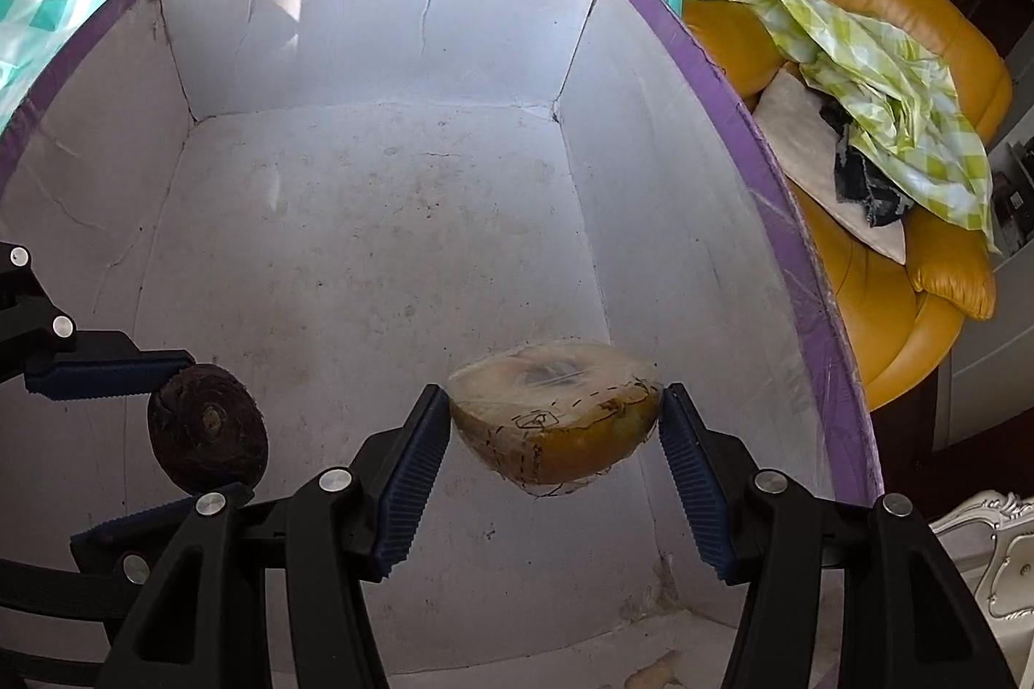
To push the dark fruit at (207, 438) off the nearer of the photo's left and right edges, which side of it do I poke, left or right?
(A) right
(B) left

(A) right

If someone meant to list the plastic-wrapped cut yellow fruit at (553, 425) and the dark fruit at (207, 438) from left to right but mistakenly went right to left, which would they name first, the plastic-wrapped cut yellow fruit at (553, 425) or the dark fruit at (207, 438)?
(A) the plastic-wrapped cut yellow fruit
(B) the dark fruit

(A) the plastic-wrapped cut yellow fruit

